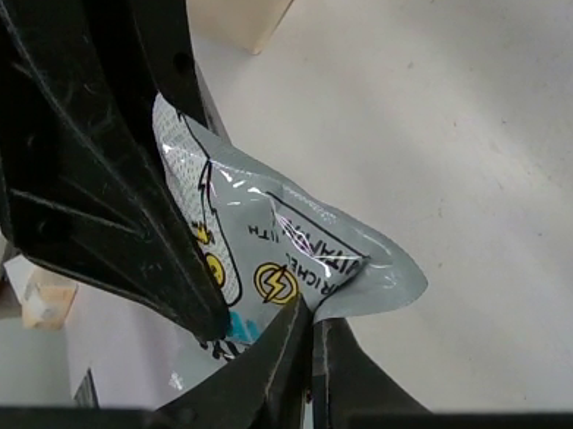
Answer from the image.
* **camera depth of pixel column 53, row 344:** 277.7 centimeters
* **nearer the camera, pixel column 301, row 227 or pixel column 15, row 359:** pixel column 301, row 227
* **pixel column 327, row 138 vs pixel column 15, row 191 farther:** pixel column 327, row 138
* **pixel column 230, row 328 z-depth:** 16.4 centimeters
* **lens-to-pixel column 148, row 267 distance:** 17.5 centimeters
